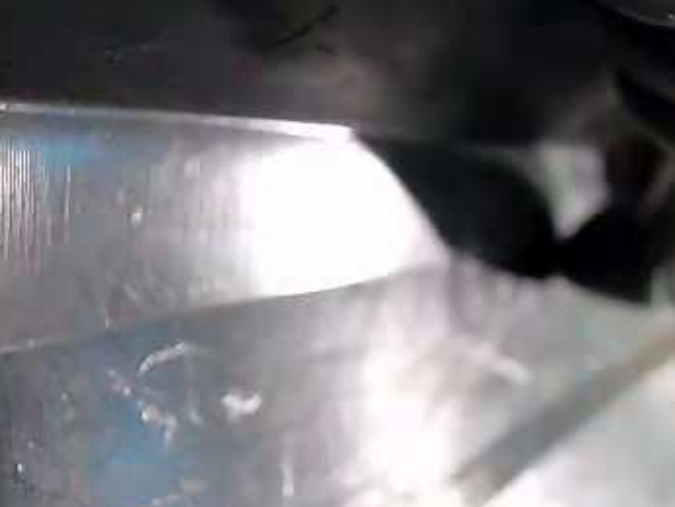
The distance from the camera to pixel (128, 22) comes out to 6.6 centimeters.
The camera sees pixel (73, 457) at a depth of 6.2 centimeters.
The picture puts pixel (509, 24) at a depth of 8.2 centimeters.
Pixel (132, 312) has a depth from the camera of 7.1 centimeters.
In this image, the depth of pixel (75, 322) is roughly 6.7 centimeters.
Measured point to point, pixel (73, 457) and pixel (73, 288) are 1.9 centimeters apart.
